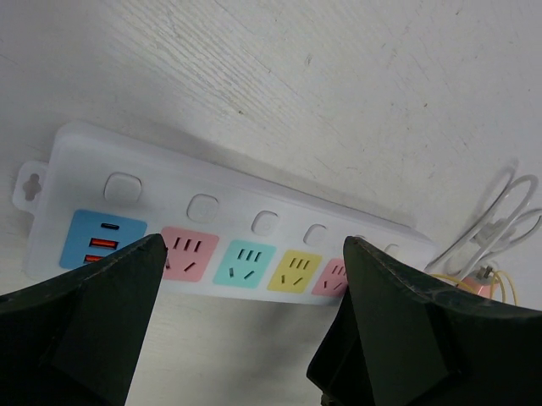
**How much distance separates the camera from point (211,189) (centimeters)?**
approximately 18.0 centimeters

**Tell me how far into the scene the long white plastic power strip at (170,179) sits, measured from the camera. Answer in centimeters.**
approximately 16.8 centimeters

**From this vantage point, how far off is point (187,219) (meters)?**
approximately 0.181 meters

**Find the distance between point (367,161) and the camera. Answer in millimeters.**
approximately 257 millimeters

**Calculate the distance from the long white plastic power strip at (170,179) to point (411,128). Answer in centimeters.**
approximately 19.3 centimeters

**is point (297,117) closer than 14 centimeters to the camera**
no

